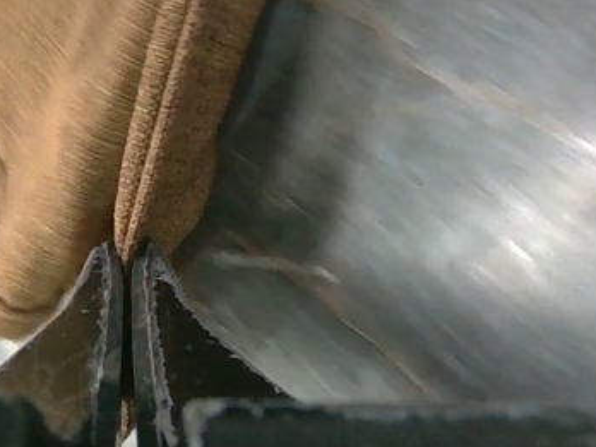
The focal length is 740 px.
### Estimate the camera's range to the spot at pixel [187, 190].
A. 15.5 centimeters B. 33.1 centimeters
A. 15.5 centimeters

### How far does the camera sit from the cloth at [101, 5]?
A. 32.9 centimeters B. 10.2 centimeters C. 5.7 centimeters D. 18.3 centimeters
D. 18.3 centimeters

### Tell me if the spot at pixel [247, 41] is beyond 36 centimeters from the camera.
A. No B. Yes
A. No

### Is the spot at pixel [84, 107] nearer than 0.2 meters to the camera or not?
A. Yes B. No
A. Yes

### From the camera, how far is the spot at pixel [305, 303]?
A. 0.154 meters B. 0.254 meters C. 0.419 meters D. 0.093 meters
A. 0.154 meters

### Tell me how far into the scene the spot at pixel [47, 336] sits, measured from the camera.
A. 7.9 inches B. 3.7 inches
B. 3.7 inches

